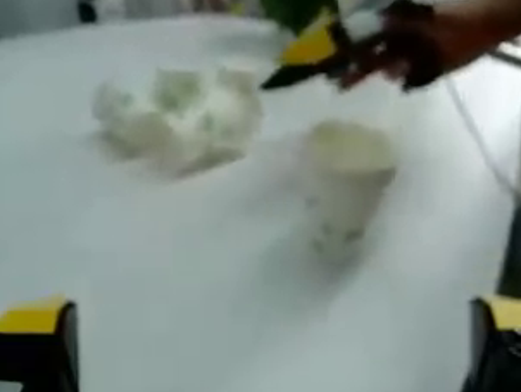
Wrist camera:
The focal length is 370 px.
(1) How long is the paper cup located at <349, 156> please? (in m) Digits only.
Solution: 0.100
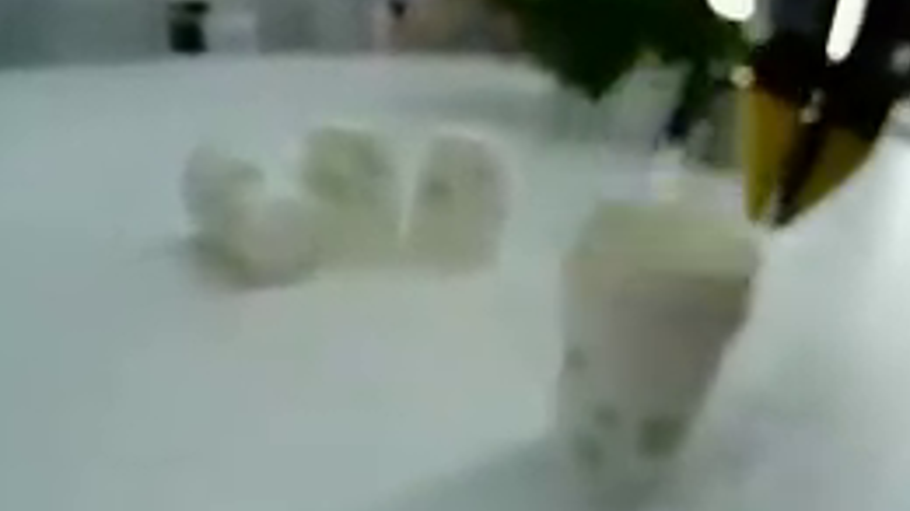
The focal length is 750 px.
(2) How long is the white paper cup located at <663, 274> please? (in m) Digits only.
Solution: 0.109
